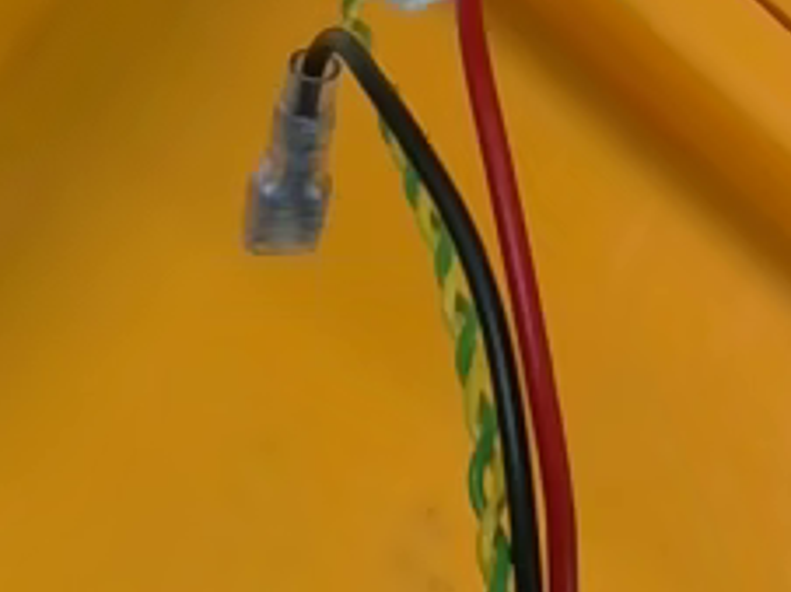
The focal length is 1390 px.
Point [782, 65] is 6.3 cm above the table.
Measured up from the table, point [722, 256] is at 0.0 cm.
